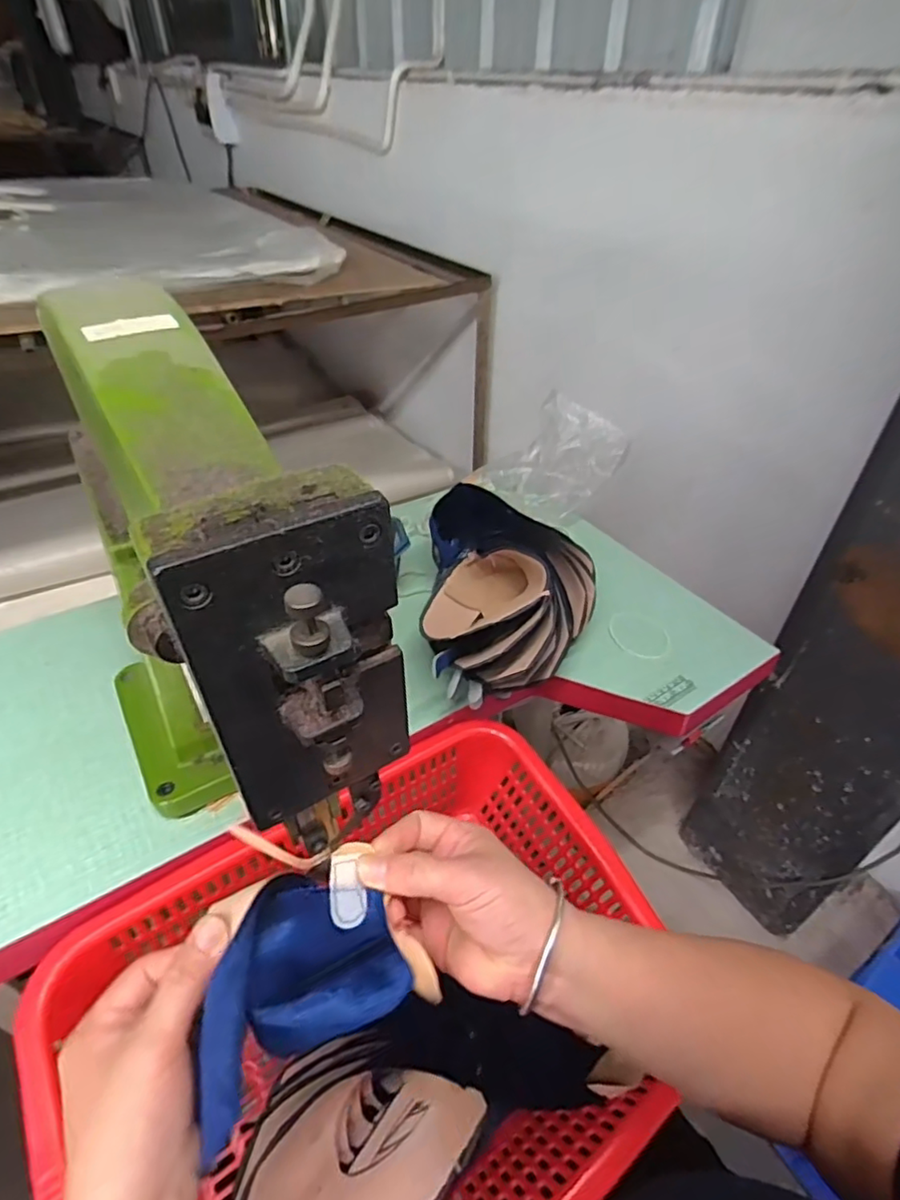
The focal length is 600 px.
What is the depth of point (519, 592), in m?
0.588
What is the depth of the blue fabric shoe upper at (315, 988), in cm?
29.6
